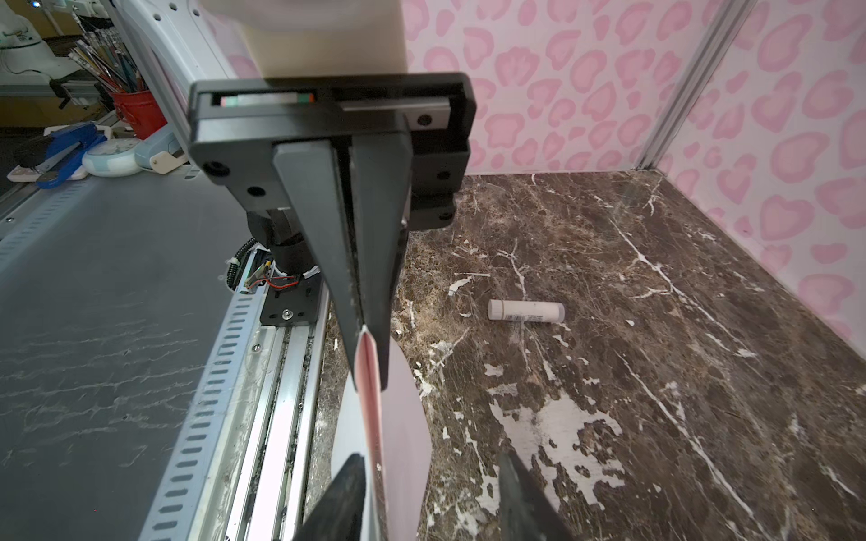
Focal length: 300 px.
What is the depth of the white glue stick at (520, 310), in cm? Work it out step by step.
Physical size ≈ 10.1 cm
Opposite edges: (488, 309), (564, 312)
Size in the image = √((564 - 488)² + (312 - 309)²) = 76 px
Distance = focal length · physical size / size in the image = 300 · 10.1 / 76 = 39.9 cm
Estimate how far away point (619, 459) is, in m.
0.310
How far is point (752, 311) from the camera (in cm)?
44.3
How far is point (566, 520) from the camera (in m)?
0.276
